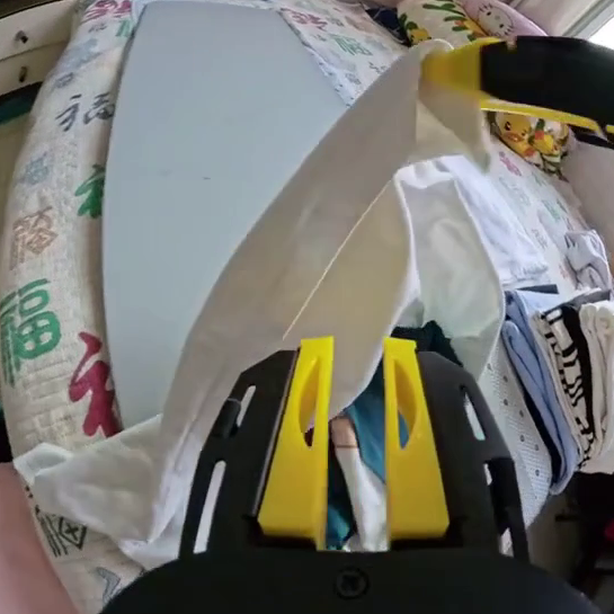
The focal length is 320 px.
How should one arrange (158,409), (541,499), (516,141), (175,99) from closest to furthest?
(158,409) → (541,499) → (175,99) → (516,141)

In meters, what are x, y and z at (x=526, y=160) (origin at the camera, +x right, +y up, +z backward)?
(1.209, 0.877, -1.431)

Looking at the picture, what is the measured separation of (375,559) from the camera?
1.82 inches

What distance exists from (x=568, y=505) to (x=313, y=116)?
8.143ft

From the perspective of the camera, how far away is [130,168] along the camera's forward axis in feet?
1.681

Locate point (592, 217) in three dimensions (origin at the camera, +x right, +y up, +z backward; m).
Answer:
(1.904, 0.672, -1.561)

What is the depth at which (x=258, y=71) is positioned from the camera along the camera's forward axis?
79.8cm

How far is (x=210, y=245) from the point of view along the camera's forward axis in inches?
19.43

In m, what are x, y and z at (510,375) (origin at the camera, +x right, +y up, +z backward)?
(0.447, -0.147, -0.595)

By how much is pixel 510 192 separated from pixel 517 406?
89.6 centimetres

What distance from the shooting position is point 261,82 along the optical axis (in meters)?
0.771

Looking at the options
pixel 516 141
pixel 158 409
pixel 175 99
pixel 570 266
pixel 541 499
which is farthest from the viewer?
pixel 516 141

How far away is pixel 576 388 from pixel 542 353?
12.3 centimetres

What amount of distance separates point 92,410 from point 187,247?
269 millimetres

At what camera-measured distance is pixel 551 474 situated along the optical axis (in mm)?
522

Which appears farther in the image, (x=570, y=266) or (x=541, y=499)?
(x=570, y=266)

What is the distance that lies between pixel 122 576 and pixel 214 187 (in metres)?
0.596

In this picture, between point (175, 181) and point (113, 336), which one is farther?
point (175, 181)

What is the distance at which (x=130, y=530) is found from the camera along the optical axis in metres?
0.272

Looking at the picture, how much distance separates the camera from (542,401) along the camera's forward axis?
57.2 centimetres

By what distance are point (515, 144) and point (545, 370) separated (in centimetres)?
138.9

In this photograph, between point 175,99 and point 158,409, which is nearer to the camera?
point 158,409

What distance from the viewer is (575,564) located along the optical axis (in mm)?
1151
